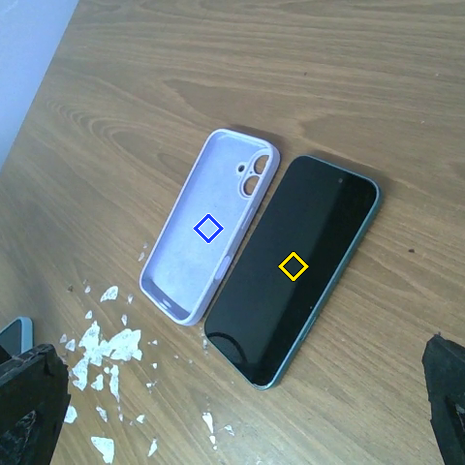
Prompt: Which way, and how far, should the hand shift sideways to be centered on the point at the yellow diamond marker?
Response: 0.031 m right.

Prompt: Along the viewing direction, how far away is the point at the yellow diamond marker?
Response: 0.242 m.

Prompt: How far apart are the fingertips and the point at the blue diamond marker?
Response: 0.210 m.

